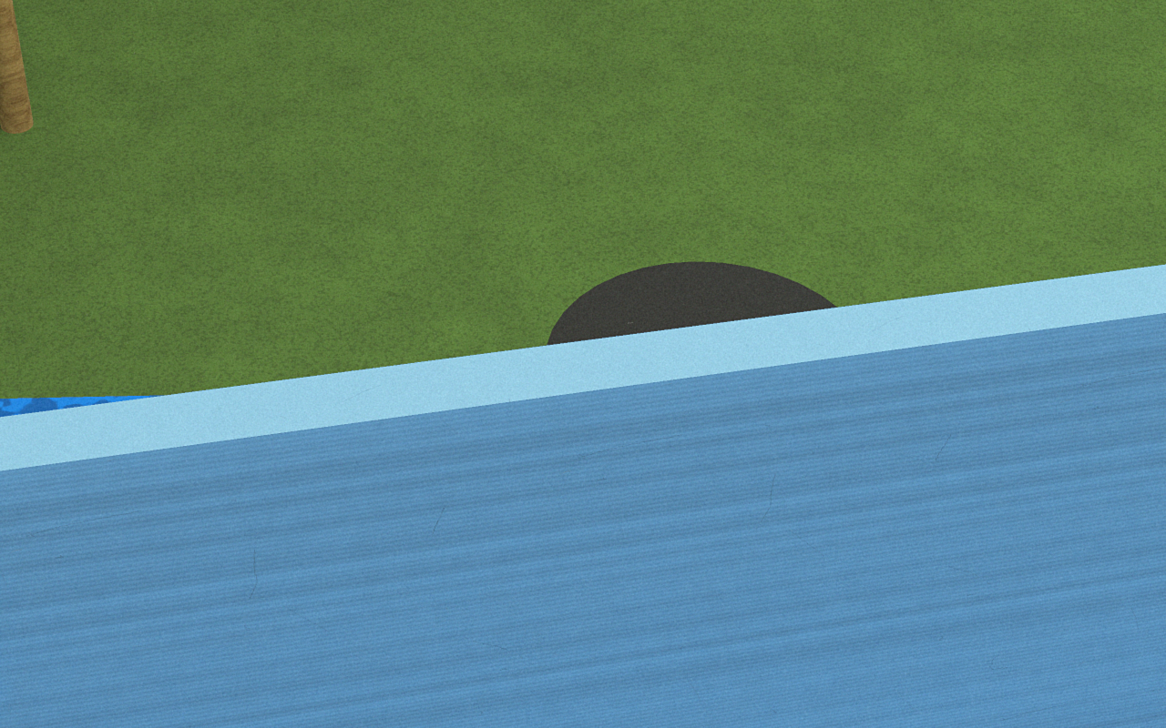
Point [686, 50] lies at roughly 200 centimeters from the camera.
A straight line from point [686, 50] to point [524, 356] would be 180 centimeters long.
The photo places point [1001, 656] at a depth of 26 centimeters.
The distance between the lens and point [691, 476] is 23 centimeters.
The straight-line distance between point [650, 660] and point [1001, 656] is 5 centimeters.
Of point [1084, 595] and point [524, 356], the one with the larger depth is point [1084, 595].
Relative to the camera, point [650, 660] sits at a depth of 24 centimeters.
The estimated depth of point [768, 519] from the camera is 23 centimeters.
